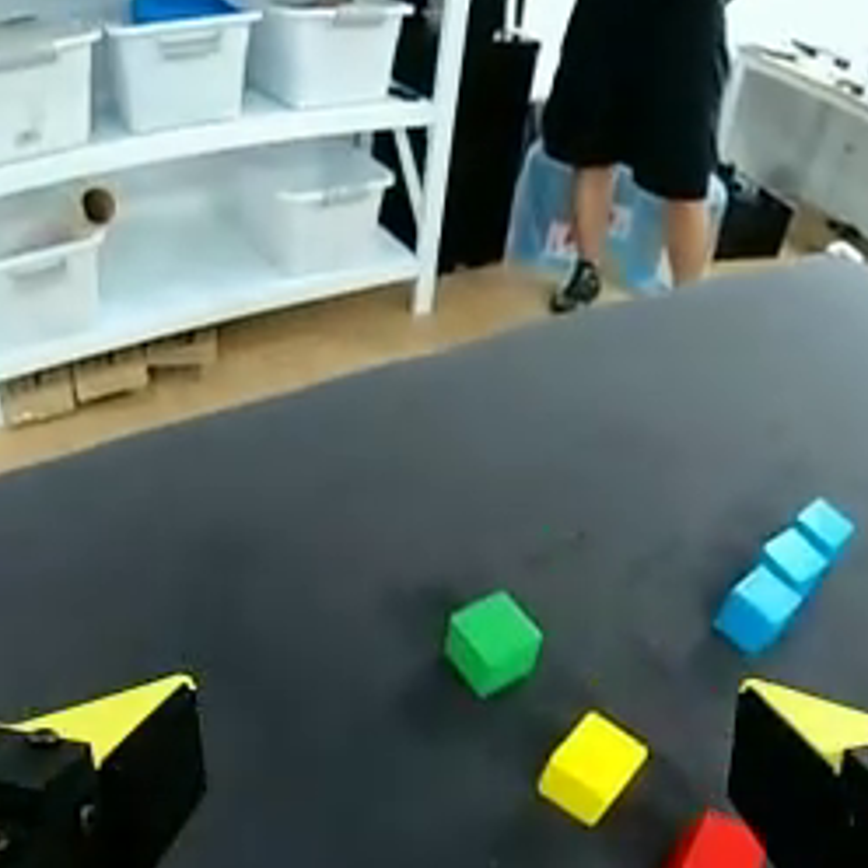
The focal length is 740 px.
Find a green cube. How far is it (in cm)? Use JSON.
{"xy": [488, 635], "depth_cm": 30.7}
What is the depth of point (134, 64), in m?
1.137
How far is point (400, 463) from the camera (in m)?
0.423
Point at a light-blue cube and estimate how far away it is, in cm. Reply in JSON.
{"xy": [761, 607], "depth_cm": 33.2}
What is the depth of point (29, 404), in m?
1.381
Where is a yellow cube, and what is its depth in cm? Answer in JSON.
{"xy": [589, 771], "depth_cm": 25.9}
